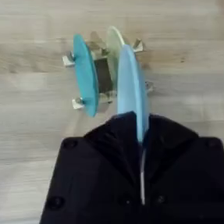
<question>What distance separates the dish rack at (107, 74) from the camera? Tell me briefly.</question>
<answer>The depth is 45.3 cm.</answer>
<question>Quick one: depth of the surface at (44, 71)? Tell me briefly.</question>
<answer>About 45.6 cm.</answer>
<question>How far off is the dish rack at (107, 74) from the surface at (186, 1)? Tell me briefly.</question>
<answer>Best guess: 18.7 cm.</answer>
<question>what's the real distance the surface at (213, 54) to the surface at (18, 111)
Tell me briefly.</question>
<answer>About 33.1 cm apart.</answer>
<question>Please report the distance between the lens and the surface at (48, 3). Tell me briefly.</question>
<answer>Roughly 45.6 cm from the viewpoint.</answer>
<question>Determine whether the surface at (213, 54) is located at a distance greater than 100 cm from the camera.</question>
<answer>nope</answer>
